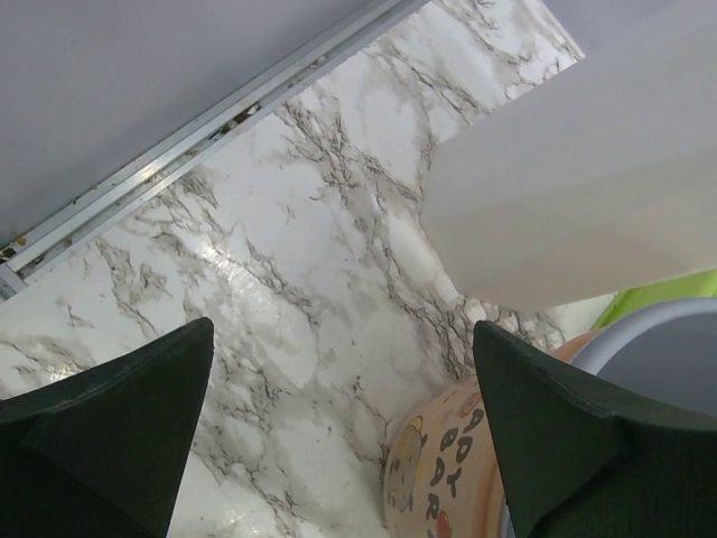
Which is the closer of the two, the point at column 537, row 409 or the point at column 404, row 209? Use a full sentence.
When the point at column 537, row 409 and the point at column 404, row 209 are compared by distance to the camera, the closer is the point at column 537, row 409.
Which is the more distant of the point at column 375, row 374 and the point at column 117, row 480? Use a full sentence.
Between the point at column 375, row 374 and the point at column 117, row 480, the object deeper in the scene is the point at column 375, row 374.
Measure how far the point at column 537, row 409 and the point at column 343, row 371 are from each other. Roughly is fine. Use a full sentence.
The segment joining the point at column 537, row 409 and the point at column 343, row 371 has a length of 33 centimetres.
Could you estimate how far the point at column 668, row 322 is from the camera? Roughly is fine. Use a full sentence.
Seen from the camera, the point at column 668, row 322 lies at a depth of 19 centimetres.
